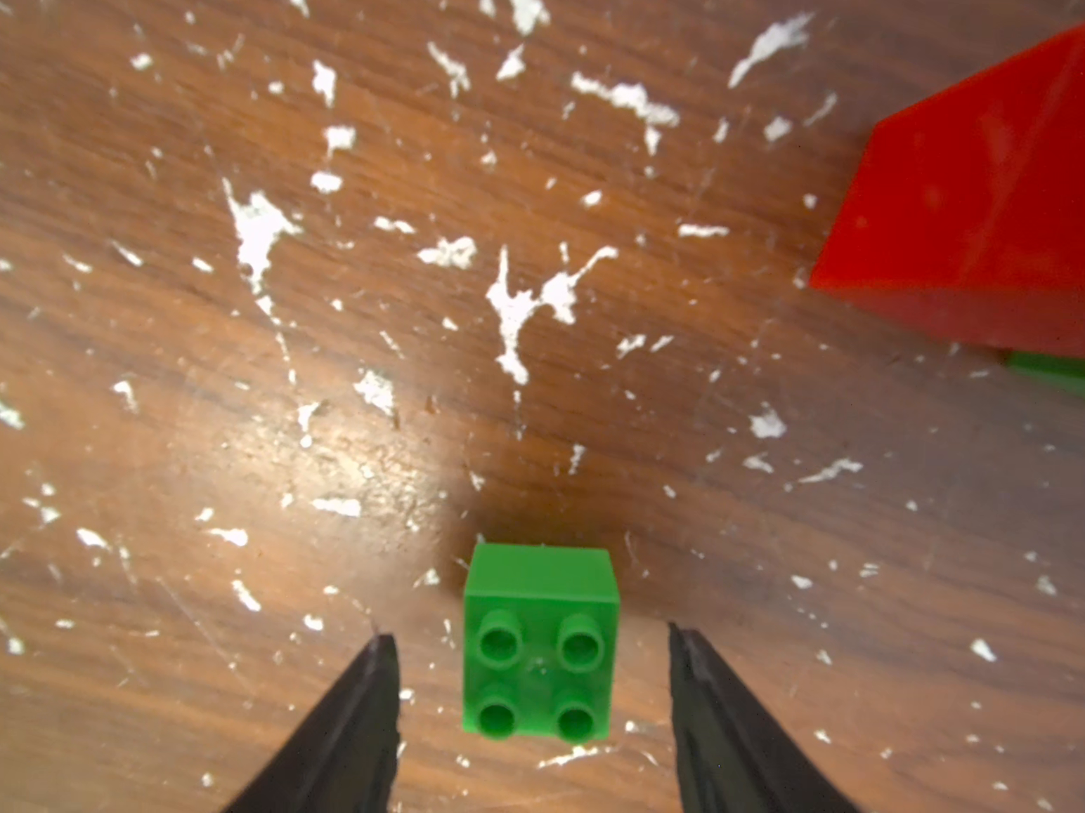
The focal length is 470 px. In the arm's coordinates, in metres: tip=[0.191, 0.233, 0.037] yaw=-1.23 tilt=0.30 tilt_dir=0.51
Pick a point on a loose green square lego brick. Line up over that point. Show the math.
Loose green square lego brick: at (540, 642)
Going straight down, the gripper lands at: (525, 664)
Gap right in the picture ≈ 0.003 m
Gap up in the picture ≈ 0.004 m
Picture right, in the arm's axes = (cos(yaw), sin(yaw)) = (cos(-1.23), sin(-1.23)) = (0.334, -0.942)
Picture up, in the arm's axes = (-sin(yaw), cos(yaw)) = (0.942, 0.334)
Move = gap right × picture right + gap up × picture up = 0.003 × (0.334, -0.942) + 0.004 × (0.942, 0.334) = (0.005, -0.001) m
New position = tip + move = (0.191, 0.233) + (0.005, -0.001) = (0.196, 0.232) m
Length of the move = √(0.005² + (-0.001)²) = 0.005 m
Already lined up (within 0.02 m)? 0.005 < 0.02, so yes
